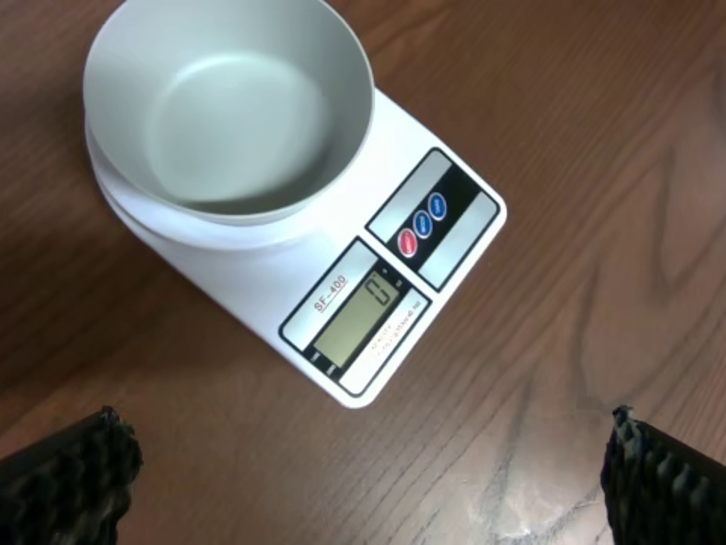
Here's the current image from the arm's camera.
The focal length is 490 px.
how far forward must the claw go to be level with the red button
around 185 mm
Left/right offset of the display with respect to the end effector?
1 mm right
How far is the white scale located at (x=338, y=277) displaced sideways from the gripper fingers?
19 mm left
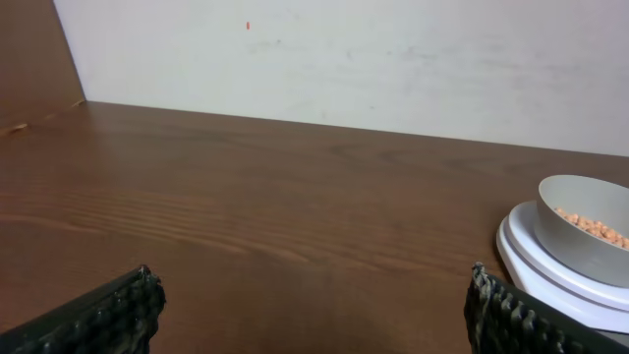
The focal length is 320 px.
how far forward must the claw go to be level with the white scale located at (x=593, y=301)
around 121 mm
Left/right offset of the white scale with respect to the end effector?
231 mm right
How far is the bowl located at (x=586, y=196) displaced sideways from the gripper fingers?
279 mm right
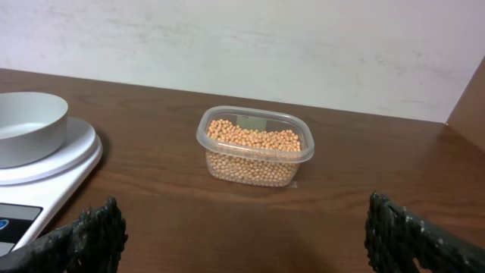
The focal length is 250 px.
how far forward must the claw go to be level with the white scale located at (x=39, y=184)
around 156 mm
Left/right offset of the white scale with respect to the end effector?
230 mm left
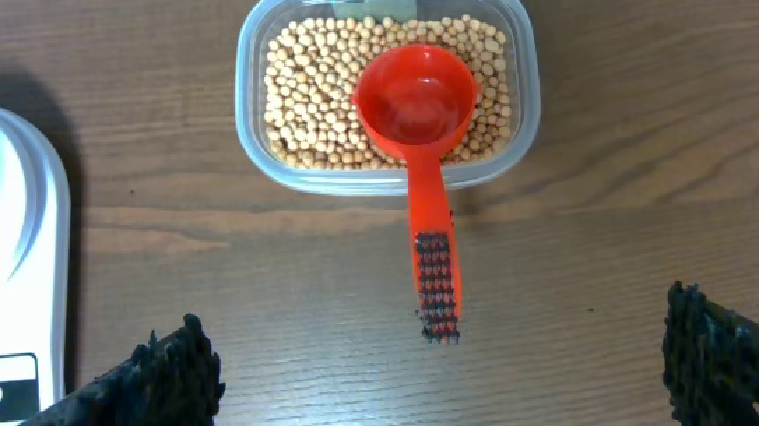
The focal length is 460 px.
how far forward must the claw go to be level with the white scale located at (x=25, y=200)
around 165 mm
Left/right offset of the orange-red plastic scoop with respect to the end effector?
5 mm left
